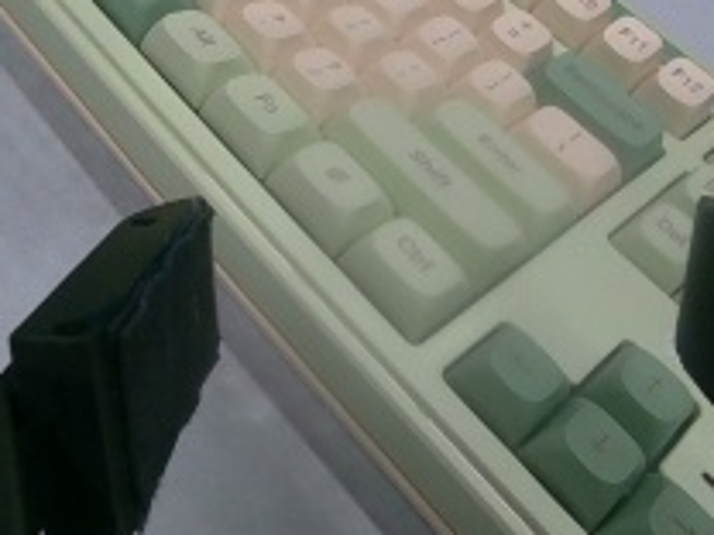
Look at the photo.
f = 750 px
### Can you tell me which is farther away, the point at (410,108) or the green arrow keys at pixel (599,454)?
The point at (410,108).

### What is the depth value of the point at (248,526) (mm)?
136 mm.

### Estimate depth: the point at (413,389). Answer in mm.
136 mm.

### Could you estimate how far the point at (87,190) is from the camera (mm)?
169 mm.

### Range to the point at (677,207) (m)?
0.171 m.

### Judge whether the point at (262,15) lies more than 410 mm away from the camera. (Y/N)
N.

